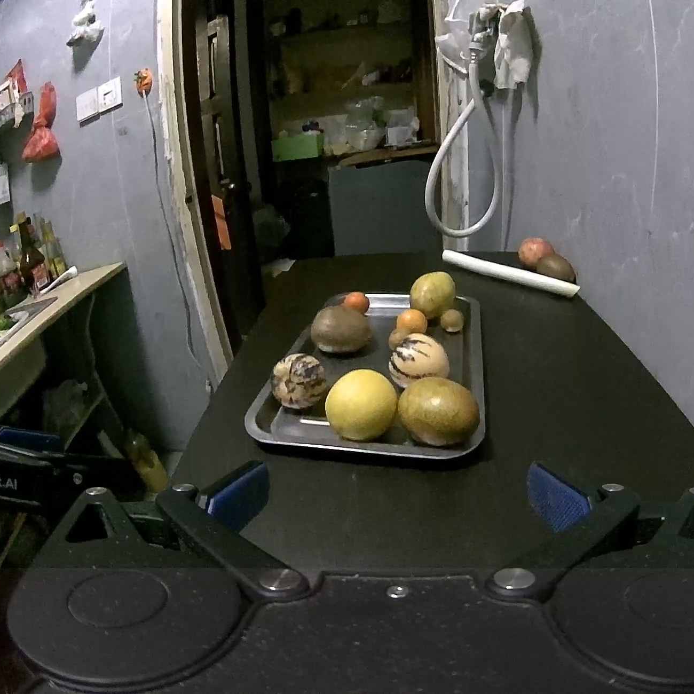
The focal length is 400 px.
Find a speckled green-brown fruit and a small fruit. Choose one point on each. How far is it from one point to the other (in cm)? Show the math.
Speckled green-brown fruit: at (439, 413), depth ~ 28.8 cm
Small fruit: at (362, 401), depth ~ 30.4 cm
Offset across the image ~ 5.8 cm
Depth offset = 30.4 - 28.8 = 1.6 cm
Total distance = sqrt(offset across the image**2 + depth offset**2) = sqrt(5.8**2 + 1.6**2) = 6.0 cm
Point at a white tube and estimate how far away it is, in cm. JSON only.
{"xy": [472, 263], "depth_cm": 63.2}
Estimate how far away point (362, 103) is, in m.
1.829
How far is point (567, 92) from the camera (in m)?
0.481
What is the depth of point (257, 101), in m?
1.702
